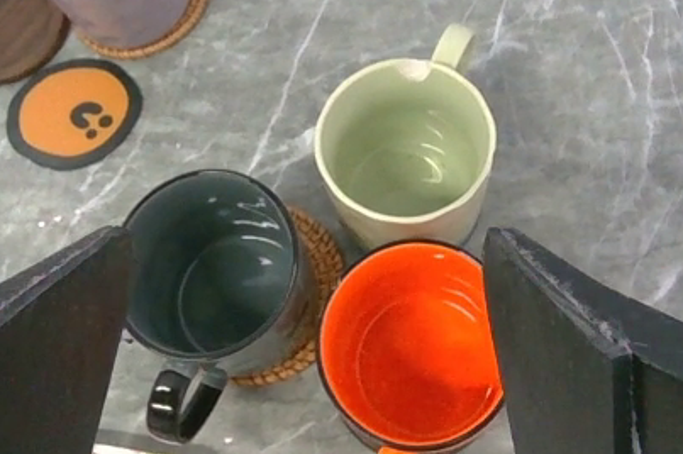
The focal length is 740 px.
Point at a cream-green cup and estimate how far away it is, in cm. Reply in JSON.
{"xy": [404, 141], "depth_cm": 42.5}
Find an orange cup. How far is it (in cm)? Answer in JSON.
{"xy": [409, 373], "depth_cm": 38.7}
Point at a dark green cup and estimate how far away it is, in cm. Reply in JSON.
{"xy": [219, 307], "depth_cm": 40.4}
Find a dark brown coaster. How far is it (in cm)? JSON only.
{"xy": [5, 34], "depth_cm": 51.8}
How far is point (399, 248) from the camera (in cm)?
33.2
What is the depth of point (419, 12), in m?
0.494
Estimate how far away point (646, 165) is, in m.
0.433
